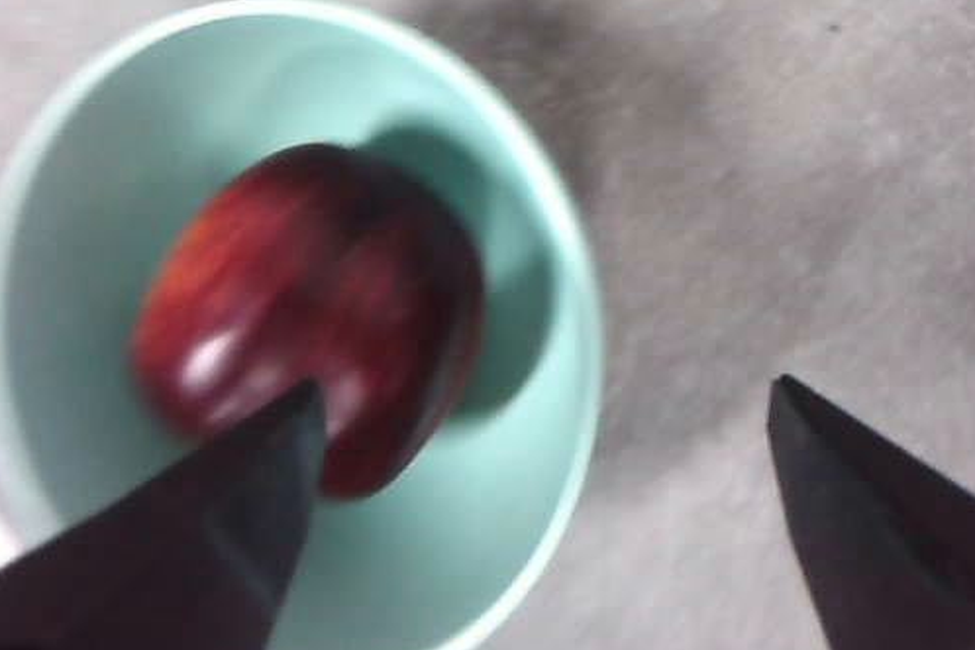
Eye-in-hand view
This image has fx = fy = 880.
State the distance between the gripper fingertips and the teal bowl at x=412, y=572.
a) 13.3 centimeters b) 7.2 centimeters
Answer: b
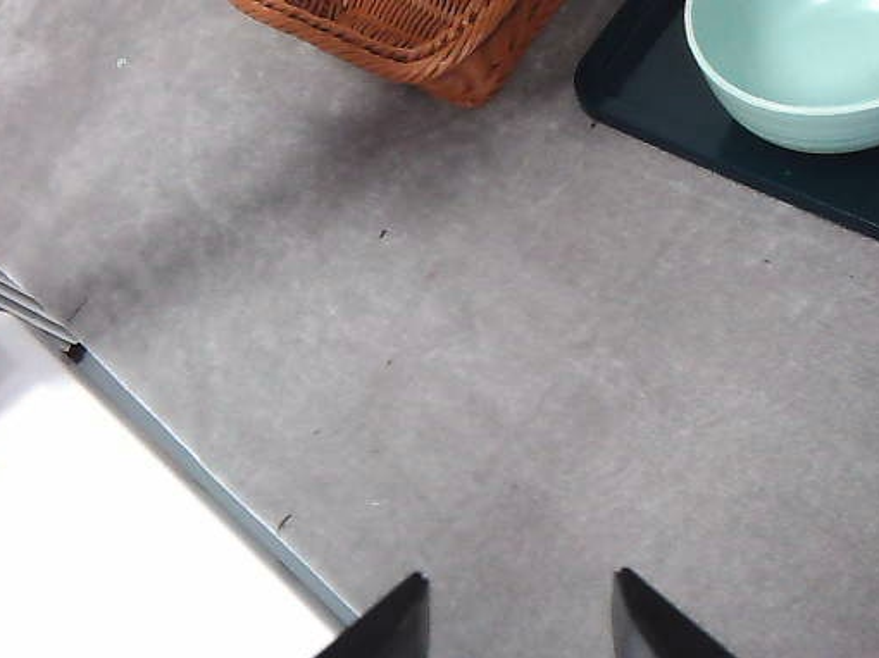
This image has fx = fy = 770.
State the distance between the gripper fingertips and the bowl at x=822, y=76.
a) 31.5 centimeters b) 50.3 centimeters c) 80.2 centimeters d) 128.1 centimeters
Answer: a
